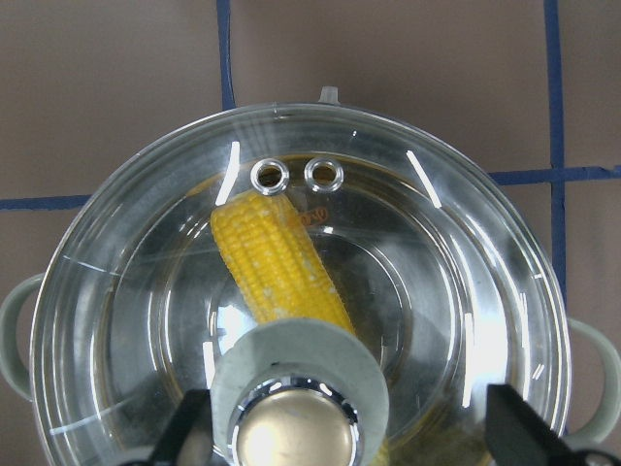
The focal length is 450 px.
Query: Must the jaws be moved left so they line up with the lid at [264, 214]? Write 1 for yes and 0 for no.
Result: 1
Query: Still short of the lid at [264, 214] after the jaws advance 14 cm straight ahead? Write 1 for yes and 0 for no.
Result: 0
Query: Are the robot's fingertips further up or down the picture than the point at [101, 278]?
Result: down
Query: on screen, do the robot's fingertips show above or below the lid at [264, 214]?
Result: below
